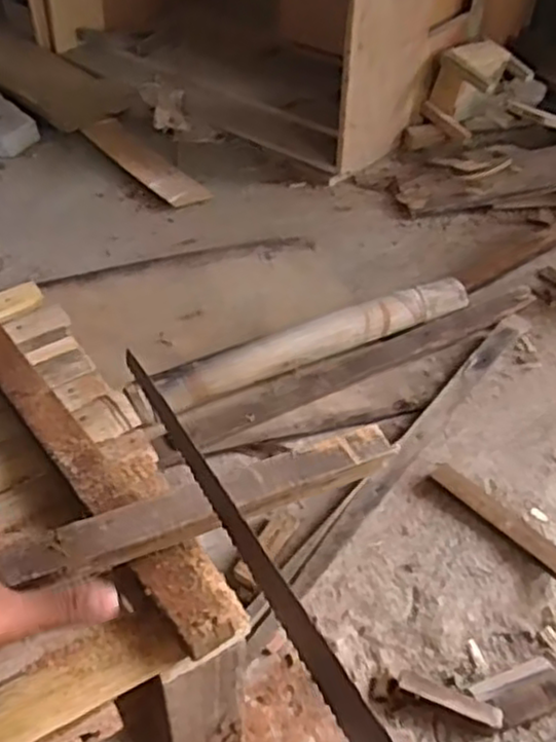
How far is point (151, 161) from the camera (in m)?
1.574
